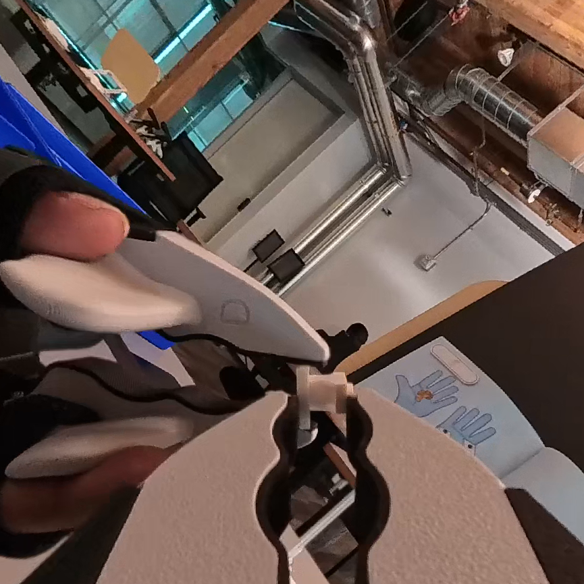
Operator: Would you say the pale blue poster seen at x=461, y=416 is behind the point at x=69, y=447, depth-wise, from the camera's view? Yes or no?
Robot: Yes
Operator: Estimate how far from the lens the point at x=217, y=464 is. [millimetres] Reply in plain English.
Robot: From the viewpoint of this photo, the point at x=217, y=464 is 97mm away.
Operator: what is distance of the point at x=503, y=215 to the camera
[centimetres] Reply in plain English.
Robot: The point at x=503, y=215 has a depth from the camera of 499.4cm.
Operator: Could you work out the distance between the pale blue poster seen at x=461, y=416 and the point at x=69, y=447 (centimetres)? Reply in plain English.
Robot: Going straight from the pale blue poster seen at x=461, y=416 to the point at x=69, y=447 covers 35.8cm.
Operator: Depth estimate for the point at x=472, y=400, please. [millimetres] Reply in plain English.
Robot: The estimated depth of the point at x=472, y=400 from the camera is 435mm.
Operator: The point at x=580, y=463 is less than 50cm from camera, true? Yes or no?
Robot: Yes
